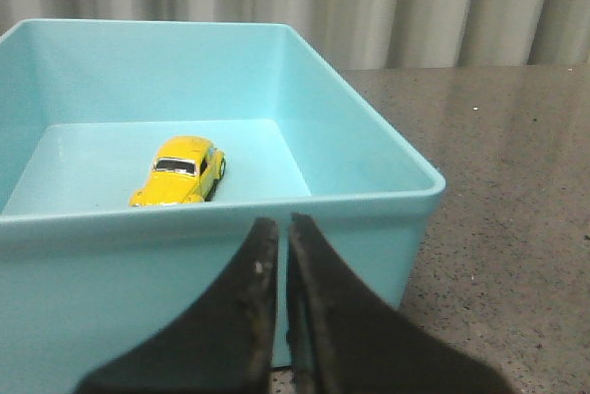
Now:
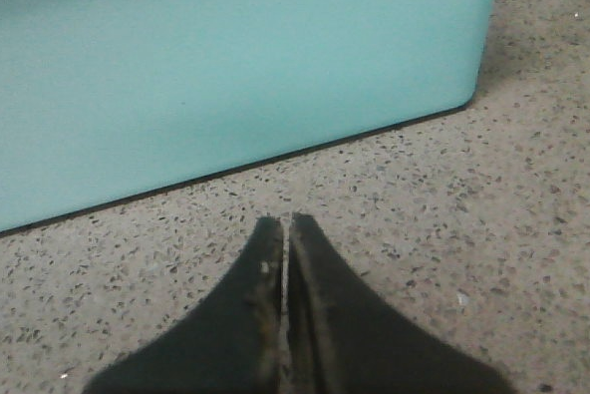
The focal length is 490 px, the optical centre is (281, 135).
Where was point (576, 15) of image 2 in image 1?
[472, 278]
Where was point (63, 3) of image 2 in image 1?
[96, 260]
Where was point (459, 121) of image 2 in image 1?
hidden
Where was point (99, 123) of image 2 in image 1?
[88, 339]
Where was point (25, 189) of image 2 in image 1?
[6, 380]
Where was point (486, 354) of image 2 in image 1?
out of view
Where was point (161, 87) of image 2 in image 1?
[147, 319]
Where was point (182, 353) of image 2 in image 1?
on the gripper
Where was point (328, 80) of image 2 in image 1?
hidden
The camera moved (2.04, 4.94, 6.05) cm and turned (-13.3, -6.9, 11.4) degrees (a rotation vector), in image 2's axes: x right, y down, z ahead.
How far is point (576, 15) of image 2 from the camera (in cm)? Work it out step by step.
Same point in image 1: (472, 278)
Lens distortion: small
Corrected for the turn = (472, 278) rotated by (13.3, 6.9, -11.4) degrees = (551, 119)
Shift in y = 119 − 15 = 104 px
Pixels from centre = 119 − 135 = -16 px
Depth = (focal length × move down − pixels from centre × move ahead) ÷ shift = (490 × 4.94 − (-16) × 6.05) ÷ 104 = (2420.6 − (-96.8)) ÷ 104 = 2517.4 ÷ 104 = 24.2 cm
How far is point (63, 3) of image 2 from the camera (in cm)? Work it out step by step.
Same point in image 1: (96, 260)
Lens distortion: small
Corrected for the turn = (96, 260) rotated by (13.3, 6.9, -11.4) degrees = (181, 168)
Shift in y = 168 − 3 = 165 px
Pixels from centre = 168 − 135 = 33 px
Depth = (focal length × move down − pixels from centre × move ahead) ÷ shift = (490 × 4.94 − 33 × 6.05) ÷ 165 = (2420.6 − 199.65) ÷ 165 = 2220.95 ÷ 165 = 13.5 cm
